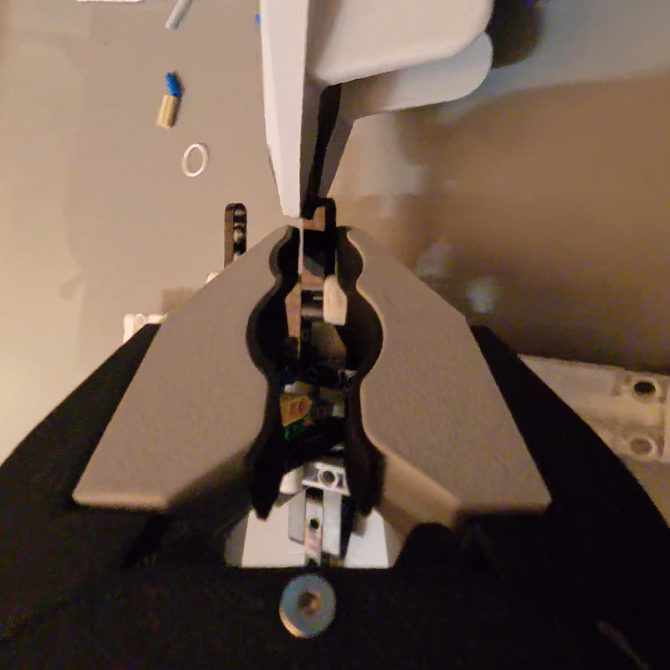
1. What is the distance between the camera and the surface at (14, 417)?
about 33.0 centimetres
2. I'd like to know how much farther the tan-and-blue pin at (169, 101) is than the surface at (642, 102) from where the camera is.
about 9.2 centimetres
3. distance from camera to the smooth grey bench at (72, 186)?
about 29.1 centimetres
